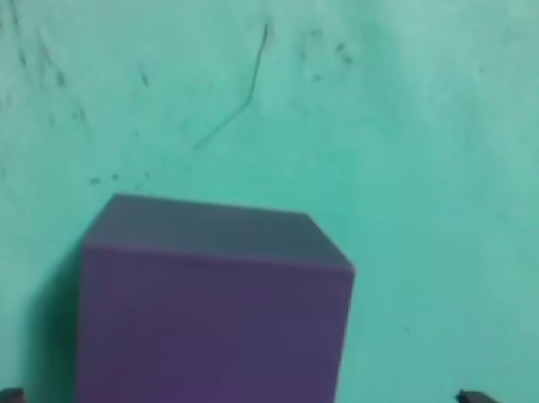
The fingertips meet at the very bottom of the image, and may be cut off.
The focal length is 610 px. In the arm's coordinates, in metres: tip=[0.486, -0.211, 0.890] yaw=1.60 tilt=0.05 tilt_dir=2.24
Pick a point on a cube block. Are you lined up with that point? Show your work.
Cube block: at (203, 373)
Spot straight below the gripper: (236, 372)
Gap right in the picture ≈ -0.007 m
Gap up in the picture ≈ -0.001 m
Picture right, in the arm's axes = (cos(yaw), sin(yaw)) = (cos(1.60), sin(1.60)) = (-0.029, 1.000)
Picture up, in the arm's axes = (-sin(yaw), cos(yaw)) = (-1.000, -0.029)
Move = gap right · picture right + gap up · picture up = -0.007 · (-0.029, 1.000) + (-0.001) · (-1.000, -0.029) = (0.001, -0.007) m
New position = tip + move = (0.486, -0.211) + (0.001, -0.007) = (0.487, -0.218) m
Length of the move = √(0.001² + (-0.007)²) = 0.007 m
Lined up (within 0.02 m)? 0.007 < 0.02, so yes
